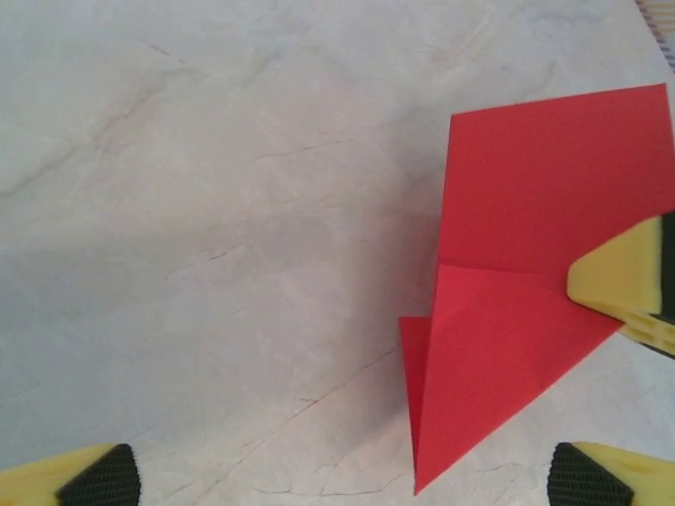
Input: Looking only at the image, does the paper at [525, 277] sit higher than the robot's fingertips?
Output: yes
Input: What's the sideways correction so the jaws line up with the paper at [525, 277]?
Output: 7.7 cm right
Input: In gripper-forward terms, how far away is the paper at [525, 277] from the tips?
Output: about 11.1 cm
